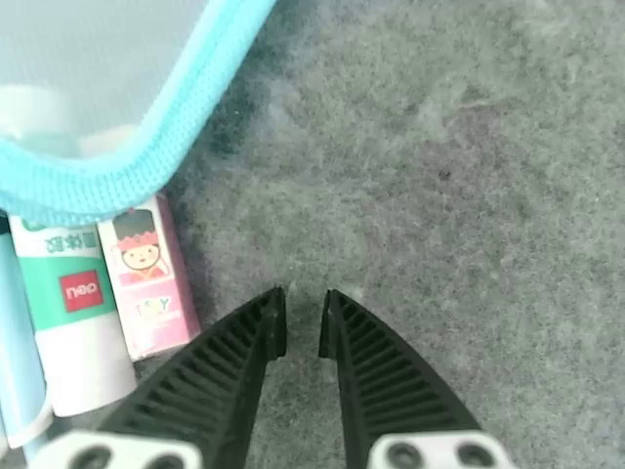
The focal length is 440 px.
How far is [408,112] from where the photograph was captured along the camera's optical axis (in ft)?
0.472

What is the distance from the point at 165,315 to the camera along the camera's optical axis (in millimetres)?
126

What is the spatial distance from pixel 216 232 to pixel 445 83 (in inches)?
3.50

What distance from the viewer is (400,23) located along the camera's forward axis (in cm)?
14.2

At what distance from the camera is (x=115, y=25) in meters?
0.132

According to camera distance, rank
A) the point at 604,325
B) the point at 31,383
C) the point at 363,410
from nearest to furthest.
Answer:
the point at 363,410 → the point at 31,383 → the point at 604,325

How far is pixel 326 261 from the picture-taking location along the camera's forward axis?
13.9 centimetres

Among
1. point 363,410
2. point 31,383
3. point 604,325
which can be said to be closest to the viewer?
point 363,410

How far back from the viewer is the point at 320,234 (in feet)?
0.455

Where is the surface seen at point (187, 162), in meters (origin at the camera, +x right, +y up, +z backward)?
(-0.041, 0.022, -0.136)

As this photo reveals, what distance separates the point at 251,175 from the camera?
13.7cm

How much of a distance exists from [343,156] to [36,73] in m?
0.093

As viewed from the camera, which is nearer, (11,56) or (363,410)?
(363,410)

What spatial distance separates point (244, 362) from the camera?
0.099 m

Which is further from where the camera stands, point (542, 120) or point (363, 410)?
point (542, 120)

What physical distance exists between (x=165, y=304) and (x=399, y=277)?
0.235 feet

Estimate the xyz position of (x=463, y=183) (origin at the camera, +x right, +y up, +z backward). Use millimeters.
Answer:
(47, 17, -145)

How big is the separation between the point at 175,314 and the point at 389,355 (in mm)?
63

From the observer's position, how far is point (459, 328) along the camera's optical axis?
0.143m

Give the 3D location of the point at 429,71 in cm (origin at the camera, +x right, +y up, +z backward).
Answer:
(3.6, 5.4, -14.5)

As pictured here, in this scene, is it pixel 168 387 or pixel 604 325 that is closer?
pixel 168 387
